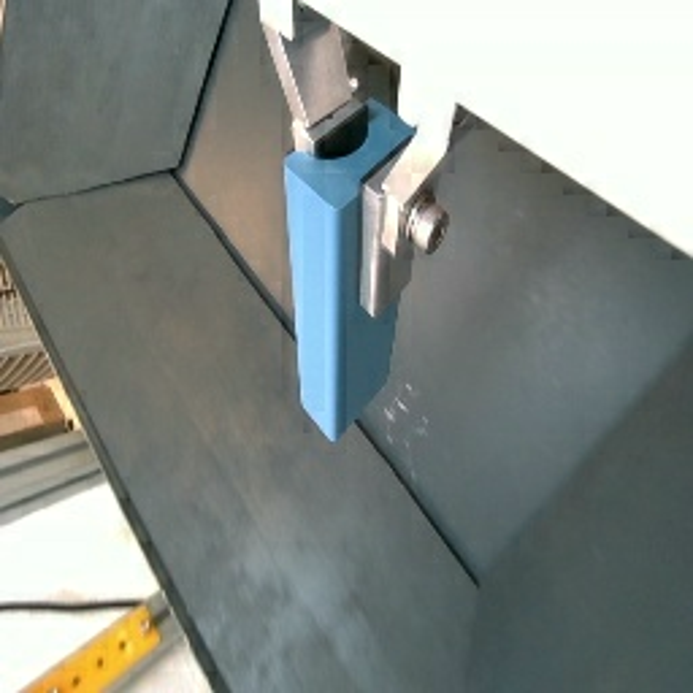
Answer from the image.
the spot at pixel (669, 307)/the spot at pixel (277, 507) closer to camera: the spot at pixel (669, 307)
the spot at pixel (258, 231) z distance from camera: 48 centimetres
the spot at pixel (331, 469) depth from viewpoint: 41 centimetres
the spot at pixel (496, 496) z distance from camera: 36 centimetres
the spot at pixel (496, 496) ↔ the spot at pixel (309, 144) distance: 31 centimetres
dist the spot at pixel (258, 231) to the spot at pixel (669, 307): 38 centimetres
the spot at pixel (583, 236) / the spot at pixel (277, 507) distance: 31 centimetres
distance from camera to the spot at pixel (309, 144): 12 centimetres
